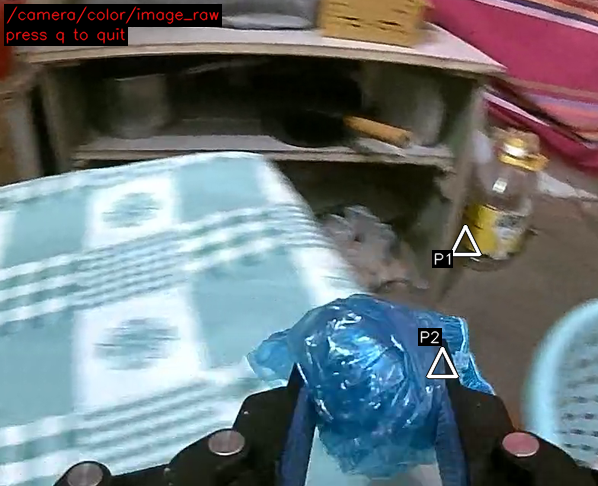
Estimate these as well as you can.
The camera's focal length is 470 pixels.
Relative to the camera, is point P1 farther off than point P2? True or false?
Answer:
True
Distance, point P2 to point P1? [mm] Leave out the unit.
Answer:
1072
